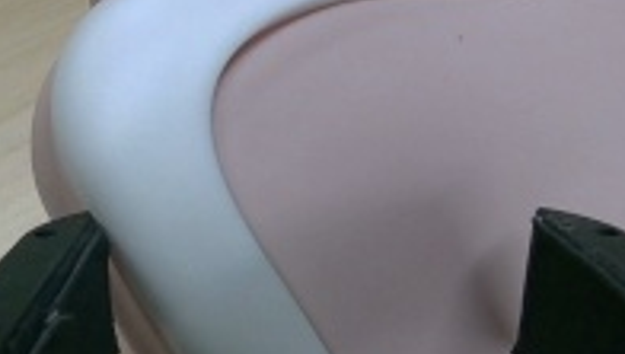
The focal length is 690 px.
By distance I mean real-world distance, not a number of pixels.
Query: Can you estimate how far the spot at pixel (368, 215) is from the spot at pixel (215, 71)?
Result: 3.4 centimeters
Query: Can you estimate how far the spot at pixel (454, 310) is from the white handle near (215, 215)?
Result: 3.8 centimeters
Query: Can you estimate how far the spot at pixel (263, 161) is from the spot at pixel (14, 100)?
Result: 16.7 centimeters
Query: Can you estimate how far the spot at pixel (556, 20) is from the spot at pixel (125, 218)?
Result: 8.0 centimeters
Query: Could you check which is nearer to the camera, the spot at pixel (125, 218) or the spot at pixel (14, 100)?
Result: the spot at pixel (125, 218)
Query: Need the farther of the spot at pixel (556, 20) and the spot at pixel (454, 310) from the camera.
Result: the spot at pixel (556, 20)
